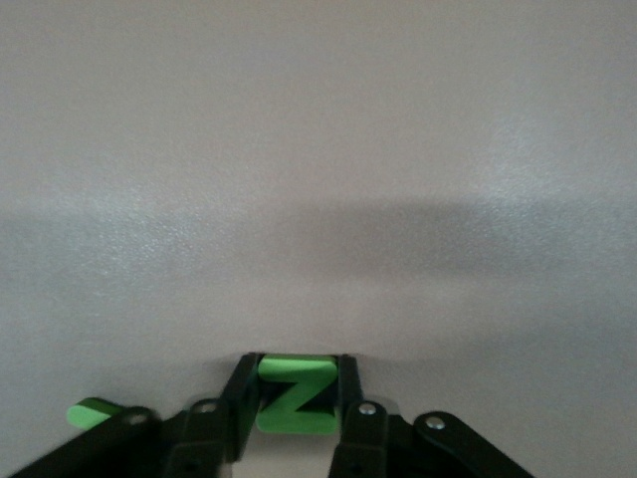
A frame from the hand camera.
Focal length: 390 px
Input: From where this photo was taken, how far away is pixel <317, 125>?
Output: The depth is 15.5 cm.
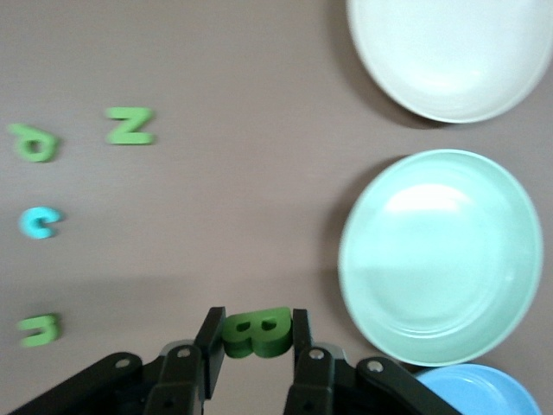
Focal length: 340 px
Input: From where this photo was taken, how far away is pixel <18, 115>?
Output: The depth is 26.4 cm.
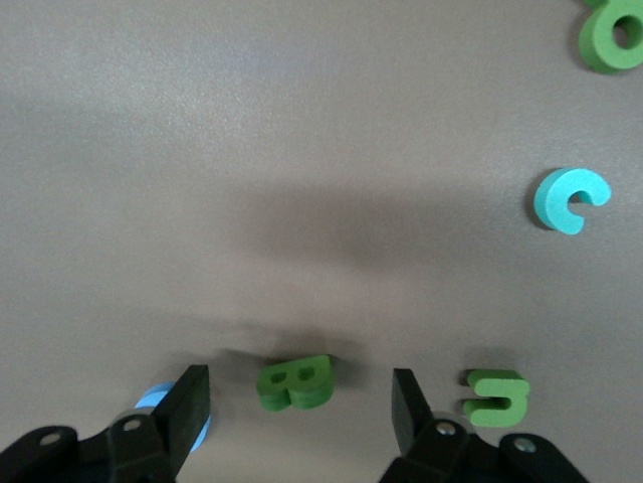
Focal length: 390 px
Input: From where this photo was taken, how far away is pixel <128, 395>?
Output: The depth is 17.0 cm.
